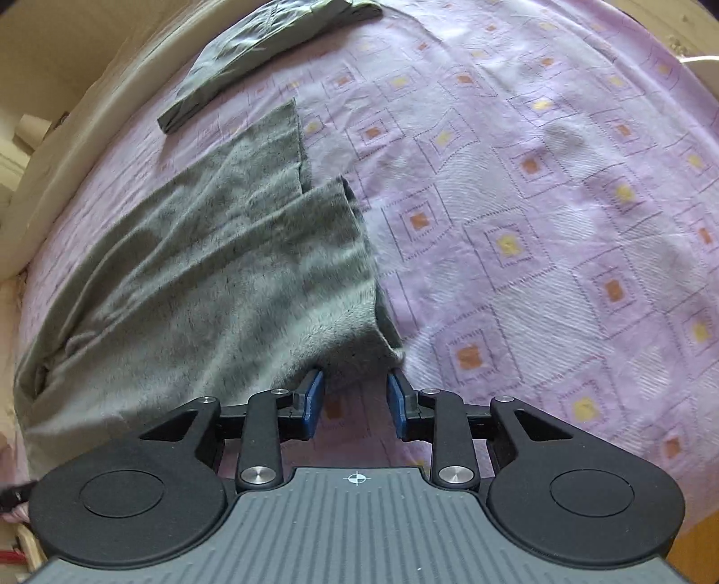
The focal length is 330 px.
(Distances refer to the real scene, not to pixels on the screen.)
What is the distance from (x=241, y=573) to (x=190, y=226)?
283mm

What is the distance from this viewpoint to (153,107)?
509mm

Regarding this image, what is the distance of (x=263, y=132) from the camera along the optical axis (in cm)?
26.8

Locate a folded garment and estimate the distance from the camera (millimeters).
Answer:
(252, 59), 323 millimeters

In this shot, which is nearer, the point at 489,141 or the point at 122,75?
the point at 489,141

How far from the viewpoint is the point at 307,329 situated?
0.157 meters

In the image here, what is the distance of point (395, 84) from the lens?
22.8 cm

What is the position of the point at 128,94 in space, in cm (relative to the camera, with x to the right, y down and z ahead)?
(-52.6, -47.6, 52.5)

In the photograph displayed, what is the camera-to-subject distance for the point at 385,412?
6.20 inches

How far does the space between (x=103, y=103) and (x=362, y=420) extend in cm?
107.1

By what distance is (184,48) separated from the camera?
0.488 meters

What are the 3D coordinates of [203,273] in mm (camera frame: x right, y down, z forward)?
(-116, -21, 236)

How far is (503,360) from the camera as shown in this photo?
139mm

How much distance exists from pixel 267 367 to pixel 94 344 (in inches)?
10.85

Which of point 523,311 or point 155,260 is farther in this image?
point 155,260

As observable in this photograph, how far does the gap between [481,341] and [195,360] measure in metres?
0.181

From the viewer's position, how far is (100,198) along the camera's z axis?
1.558ft

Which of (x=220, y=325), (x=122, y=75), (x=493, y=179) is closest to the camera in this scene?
(x=493, y=179)
